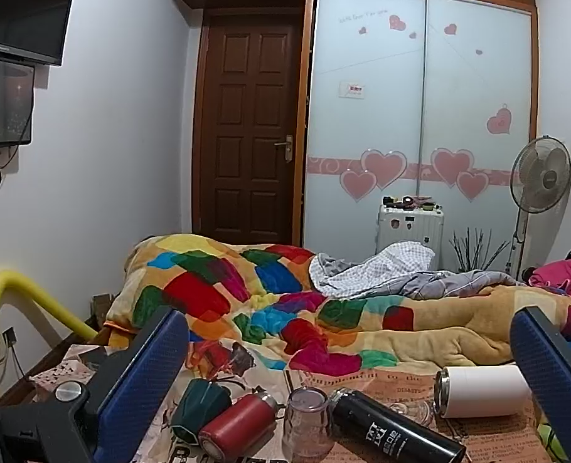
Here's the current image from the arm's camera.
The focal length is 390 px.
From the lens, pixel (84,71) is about 1.6 m away.
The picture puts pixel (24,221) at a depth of 1.3 m.
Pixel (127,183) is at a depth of 2.2 m.
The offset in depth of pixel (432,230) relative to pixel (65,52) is 0.6 m.
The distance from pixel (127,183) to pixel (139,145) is 0.3 m.
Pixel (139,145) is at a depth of 2.3 m.
